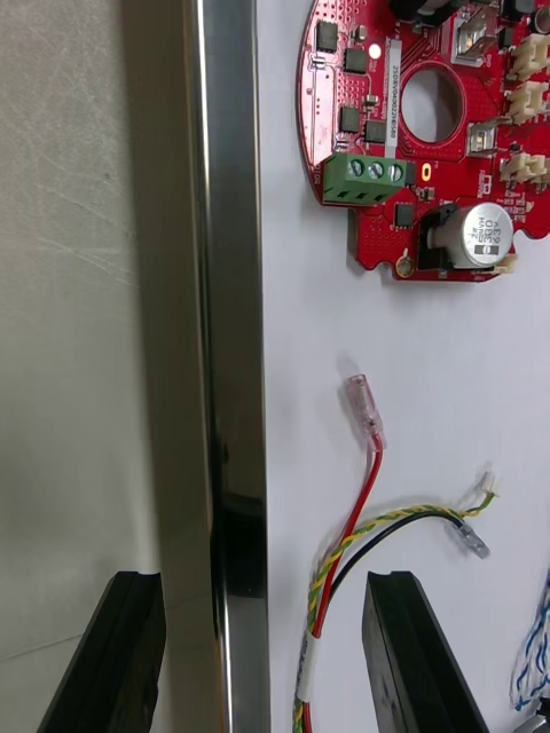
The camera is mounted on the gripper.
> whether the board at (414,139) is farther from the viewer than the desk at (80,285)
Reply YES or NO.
YES.
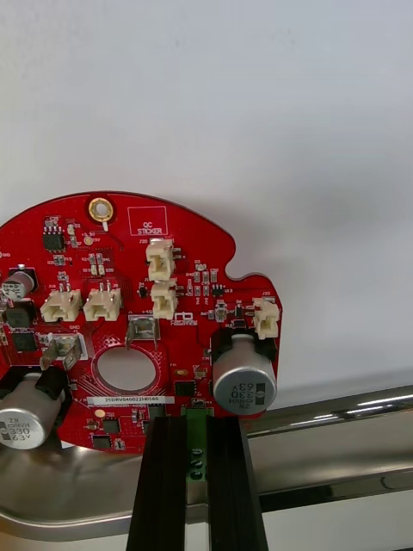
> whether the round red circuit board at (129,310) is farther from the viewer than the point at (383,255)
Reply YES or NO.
NO.
